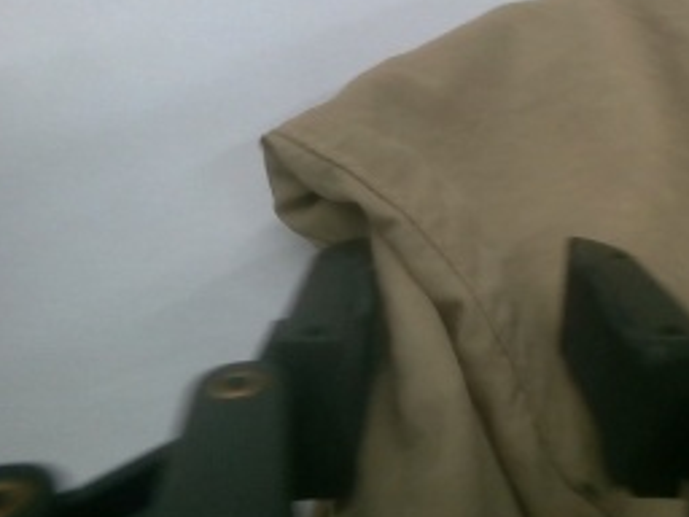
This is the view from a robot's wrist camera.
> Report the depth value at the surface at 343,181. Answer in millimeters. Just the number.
98
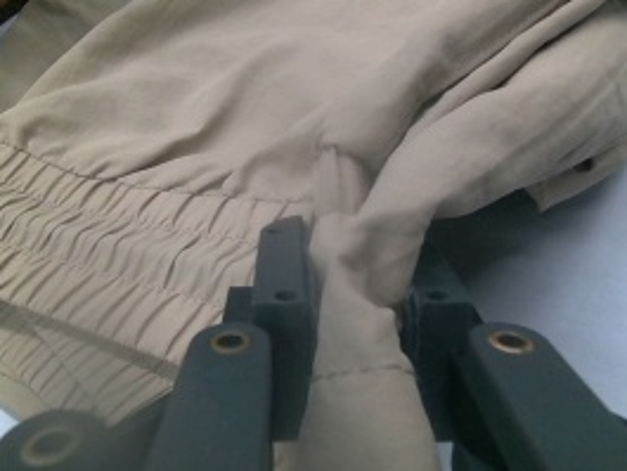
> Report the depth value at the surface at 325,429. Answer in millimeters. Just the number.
77
